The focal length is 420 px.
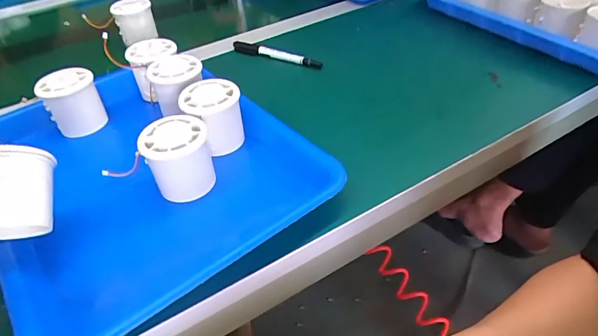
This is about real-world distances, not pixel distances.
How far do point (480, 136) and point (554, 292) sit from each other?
32.0 cm

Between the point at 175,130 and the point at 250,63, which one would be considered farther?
the point at 250,63

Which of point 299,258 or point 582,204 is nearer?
point 299,258

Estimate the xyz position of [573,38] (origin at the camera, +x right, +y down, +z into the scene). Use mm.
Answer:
(308, -145, 469)

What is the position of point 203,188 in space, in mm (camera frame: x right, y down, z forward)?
(-84, 18, 367)

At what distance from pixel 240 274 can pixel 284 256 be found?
0.120ft

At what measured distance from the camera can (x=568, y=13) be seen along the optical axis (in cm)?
47.3

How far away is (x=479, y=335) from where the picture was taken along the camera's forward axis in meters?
0.311

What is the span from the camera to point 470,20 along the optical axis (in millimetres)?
559

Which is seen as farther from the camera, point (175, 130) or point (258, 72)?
point (258, 72)

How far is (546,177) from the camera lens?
2.803 feet

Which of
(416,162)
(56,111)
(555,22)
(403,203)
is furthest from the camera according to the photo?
(416,162)

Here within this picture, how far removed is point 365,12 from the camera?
0.643 metres

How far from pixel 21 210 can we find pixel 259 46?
14.18 inches

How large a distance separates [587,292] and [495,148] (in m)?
0.144

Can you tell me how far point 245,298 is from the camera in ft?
1.039

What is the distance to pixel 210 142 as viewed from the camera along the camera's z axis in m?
0.395

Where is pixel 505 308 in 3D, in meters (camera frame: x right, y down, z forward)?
(0.173, 0.118, 0.349)

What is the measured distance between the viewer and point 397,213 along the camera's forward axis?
0.370m

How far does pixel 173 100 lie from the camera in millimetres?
434

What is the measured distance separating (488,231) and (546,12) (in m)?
0.618

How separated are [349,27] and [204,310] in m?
0.478

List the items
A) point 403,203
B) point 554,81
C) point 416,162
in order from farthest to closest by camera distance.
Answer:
point 416,162 > point 554,81 > point 403,203
